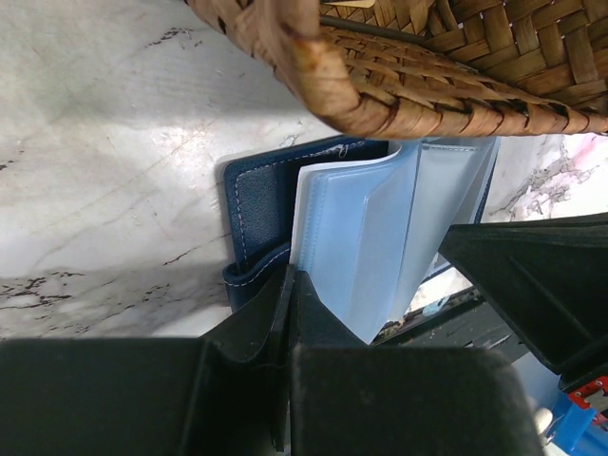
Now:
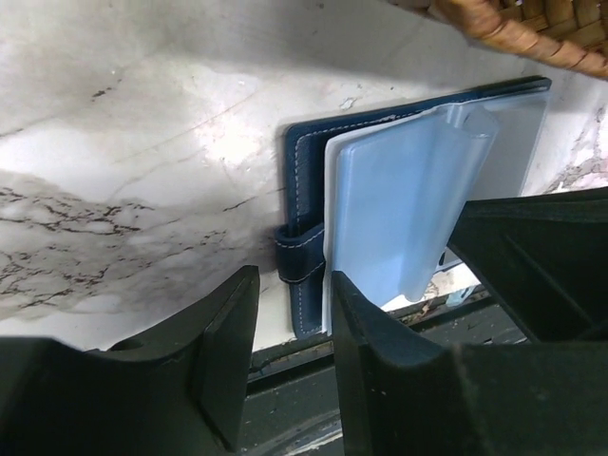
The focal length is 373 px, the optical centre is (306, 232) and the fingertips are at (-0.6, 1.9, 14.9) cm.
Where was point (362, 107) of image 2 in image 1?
[305, 143]
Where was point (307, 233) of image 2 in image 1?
[257, 265]
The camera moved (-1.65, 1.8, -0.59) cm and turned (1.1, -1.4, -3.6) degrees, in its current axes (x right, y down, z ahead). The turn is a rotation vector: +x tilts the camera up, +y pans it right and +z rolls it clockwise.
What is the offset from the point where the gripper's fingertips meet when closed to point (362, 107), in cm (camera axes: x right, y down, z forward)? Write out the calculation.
Same point in image 1: (305, 143)
Lens distortion: small
Without the rotation = (305, 143) rotated by (-1.1, 1.4, 3.6) degrees = (319, 151)
Parallax in y = 151 - 107 = 44 px
Pixels from centre = 151 - 232 = -81 px
Depth = (focal length · move down - pixels from centre · move ahead) / parallax = (373 · 1.8 - (-81) · (-0.59)) / 44 = (671.4 - 47.79) / 44 = 623.61 / 44 = 14.2 cm
Right of the camera = (x - centre x) · depth / focal length = (362 - 306) · 14.2 / 373 = 2.1 cm
Down from the camera = (y - centre y) · depth / focal length = (107 - 232) · 14.2 / 373 = -4.8 cm
Offset = (right, down, depth) - fingertips = (2.1, -4.8, 14.2) - (-0.6, 1.9, 14.9) = (2.7, -6.7, -0.7) cm
Between the fingers? no
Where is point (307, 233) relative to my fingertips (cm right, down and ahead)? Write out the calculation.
Same point in image 1: (257, 265)
Lens distortion: small
Without the rotation = (257, 265) rotated by (-1.1, 1.4, 3.6) degrees = (264, 269)
Parallax in x = 264 - 307 = -43 px
Pixels from centre = 264 - 306 = -42 px
Depth = (focal length · move right - pixels from centre · move ahead) / parallax = (373 · (-1.65) - (-42) · (-0.59)) / (-43) = (-615.45 - 24.78) / (-43) = -640.23 / (-43) = 14.9 cm
Right of the camera = (x - centre x) · depth / focal length = (307 - 306) · 14.9 / 373 = 0.0 cm
Down from the camera = (y - centre y) · depth / focal length = (233 - 232) · 14.9 / 373 = 0.0 cm
Offset = (right, down, depth) - fingertips = (0.0, 0.0, 14.9) - (-0.6, 1.9, 14.9) = (0.6, -1.9, 0.0) cm
Between the fingers? maybe
